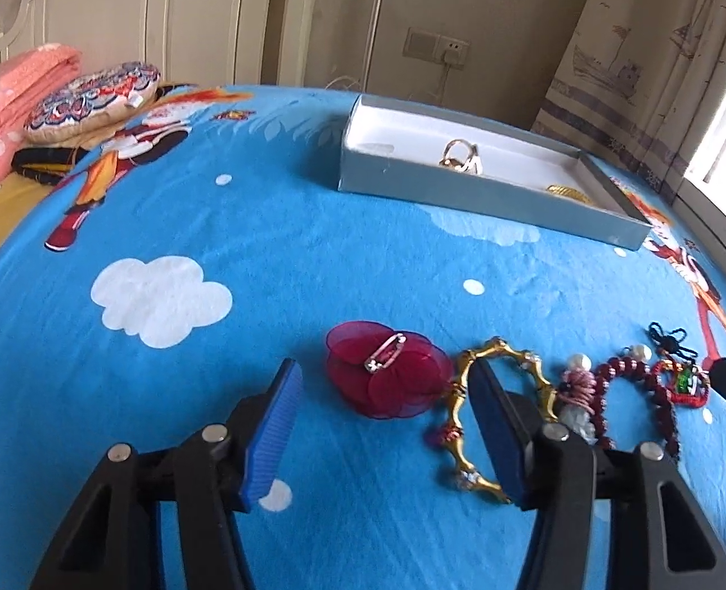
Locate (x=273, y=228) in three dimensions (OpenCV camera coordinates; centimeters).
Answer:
(-5.6, -4.0, 20.7)

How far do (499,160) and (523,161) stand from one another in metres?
0.04

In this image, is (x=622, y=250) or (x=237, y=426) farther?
(x=622, y=250)

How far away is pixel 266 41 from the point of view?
0.74 m

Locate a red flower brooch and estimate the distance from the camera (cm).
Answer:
(387, 375), 12.5 cm

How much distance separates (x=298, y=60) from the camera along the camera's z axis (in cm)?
75.6

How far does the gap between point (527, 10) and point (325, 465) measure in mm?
1104

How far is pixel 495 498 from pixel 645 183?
65.7 centimetres

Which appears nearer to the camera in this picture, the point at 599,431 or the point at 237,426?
the point at 237,426

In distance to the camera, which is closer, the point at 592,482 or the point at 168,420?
the point at 592,482

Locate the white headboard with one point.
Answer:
[161, 4]

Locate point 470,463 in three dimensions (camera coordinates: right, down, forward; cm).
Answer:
(4.0, 6.5, 11.8)

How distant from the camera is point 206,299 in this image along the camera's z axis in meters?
0.16

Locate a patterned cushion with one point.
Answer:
[94,98]

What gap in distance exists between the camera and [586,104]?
0.56 metres

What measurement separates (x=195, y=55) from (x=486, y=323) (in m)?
1.06

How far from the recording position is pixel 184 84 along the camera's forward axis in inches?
29.22

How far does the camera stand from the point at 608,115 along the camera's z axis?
1.795 ft

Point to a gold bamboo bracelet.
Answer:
[493,345]

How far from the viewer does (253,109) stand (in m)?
0.34

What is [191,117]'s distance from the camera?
0.31m
